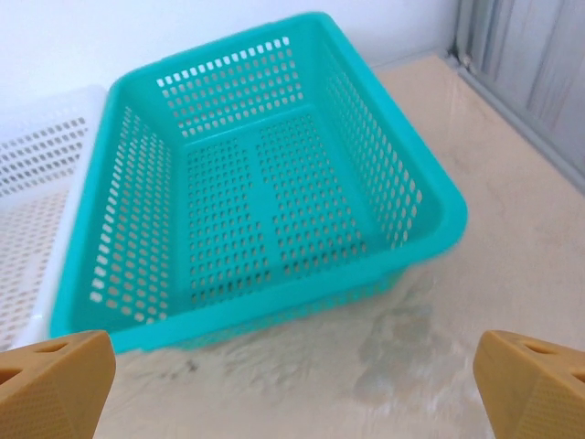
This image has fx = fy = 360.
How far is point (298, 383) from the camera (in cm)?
26.8
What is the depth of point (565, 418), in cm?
6.5
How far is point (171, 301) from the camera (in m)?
0.324
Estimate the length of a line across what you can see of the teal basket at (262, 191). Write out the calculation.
Actual size ~ 26.0 cm
Edge pixels: (72, 233), (414, 131)
Apparent size = sqrt((414 - 72)**2 + (233 - 131)**2) = 357 px
